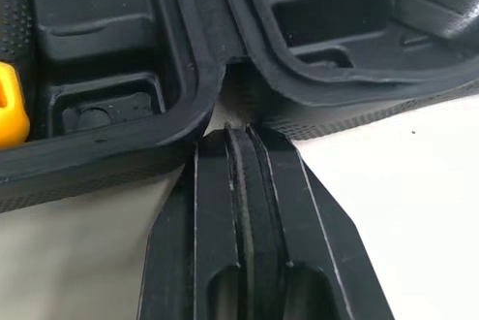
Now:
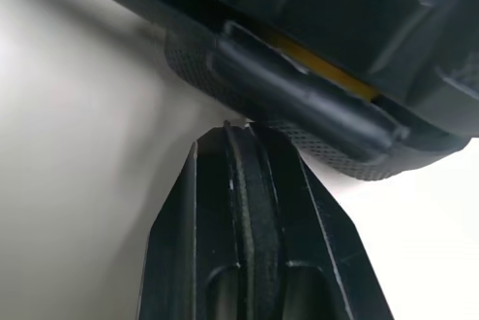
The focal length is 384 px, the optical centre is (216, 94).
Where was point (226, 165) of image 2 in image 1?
on the gripper
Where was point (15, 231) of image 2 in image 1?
out of view
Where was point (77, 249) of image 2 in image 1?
out of view
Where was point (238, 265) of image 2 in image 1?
on the gripper
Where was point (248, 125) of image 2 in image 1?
on the gripper
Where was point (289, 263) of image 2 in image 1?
on the gripper
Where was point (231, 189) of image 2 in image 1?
on the gripper
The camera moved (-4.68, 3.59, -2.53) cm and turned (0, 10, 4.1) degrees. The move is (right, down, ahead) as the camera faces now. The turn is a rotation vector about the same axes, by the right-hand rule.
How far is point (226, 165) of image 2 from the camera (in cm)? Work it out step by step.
Match in image 1: it moves with the camera, so can't triangulate
Depth by eye ~ 6.8 cm
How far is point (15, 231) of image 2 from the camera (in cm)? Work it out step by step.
Match in image 1: out of view, so can't triangulate
Depth by eye ~ 8.3 cm
